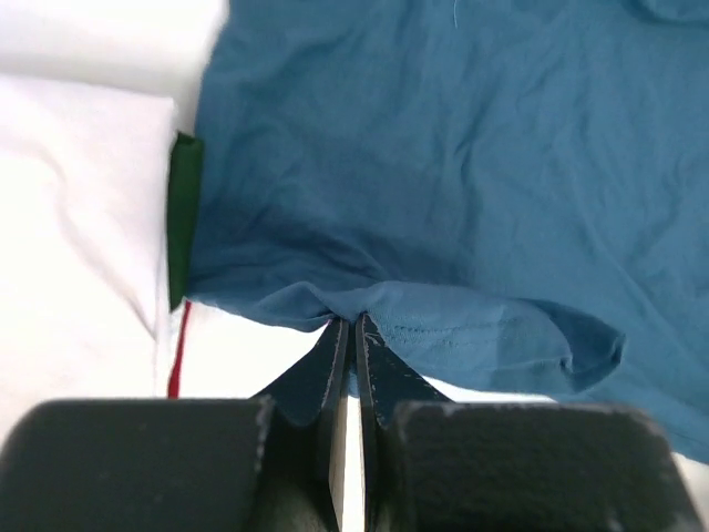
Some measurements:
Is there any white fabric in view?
Yes, there is white fabric on the left side of the view.

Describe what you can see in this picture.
My dark gripper's fingertips are at the edge of a wrinkled blue cloth garment spread on a white surface, with white fabric, a dark green strip and a thin red strip on the left.

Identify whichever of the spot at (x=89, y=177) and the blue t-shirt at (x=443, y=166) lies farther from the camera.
blue t-shirt at (x=443, y=166)

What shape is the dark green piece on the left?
It is a narrow, upright strip, roughly rectangular.

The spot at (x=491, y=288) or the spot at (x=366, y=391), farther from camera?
spot at (x=491, y=288)

